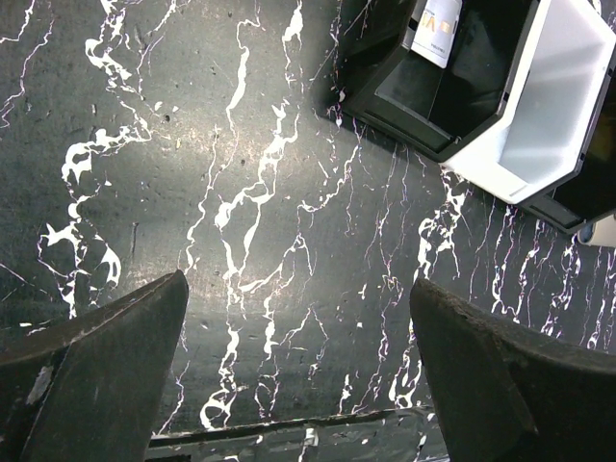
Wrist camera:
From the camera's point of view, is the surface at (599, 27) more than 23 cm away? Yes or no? Yes.
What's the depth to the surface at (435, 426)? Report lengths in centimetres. 45.7 cm.
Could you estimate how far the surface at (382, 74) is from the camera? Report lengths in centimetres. 27.4 cm.
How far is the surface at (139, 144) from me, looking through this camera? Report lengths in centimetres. 26.4 cm.
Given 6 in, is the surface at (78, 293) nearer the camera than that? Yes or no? No.
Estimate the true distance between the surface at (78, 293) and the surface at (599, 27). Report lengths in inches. 20.1 in.
